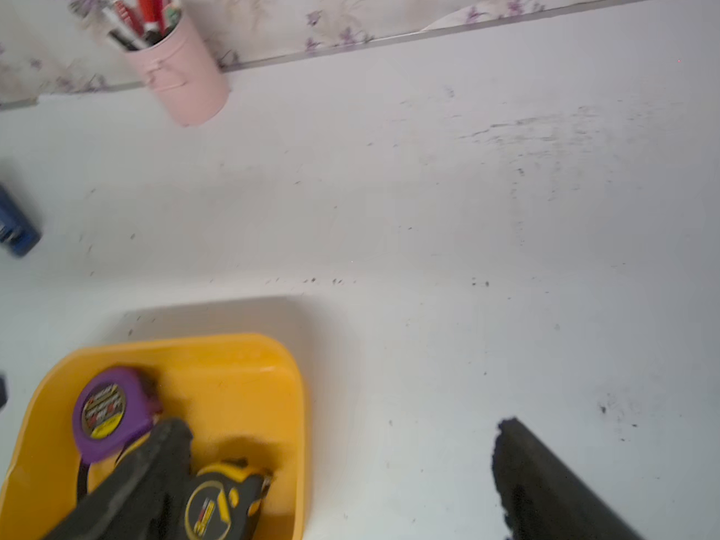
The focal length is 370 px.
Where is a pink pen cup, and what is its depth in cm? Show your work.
Location: (177, 70)
Opposite edges: (155, 93), (211, 56)
Size in pixels = sqrt((211 - 155)**2 + (93 - 56)**2) = 67 px
True size ~ 8.3 cm
Distance from the camera = focal length * true size / size in pixels = 370 * 8.3 / 67 = 45.8 cm
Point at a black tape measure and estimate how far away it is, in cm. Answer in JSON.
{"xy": [229, 486], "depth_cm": 28.5}
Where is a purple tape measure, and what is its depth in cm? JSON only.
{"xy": [118, 405], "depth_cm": 33.2}
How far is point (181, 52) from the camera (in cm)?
44.3
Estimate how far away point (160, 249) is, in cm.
44.0
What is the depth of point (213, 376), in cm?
36.1
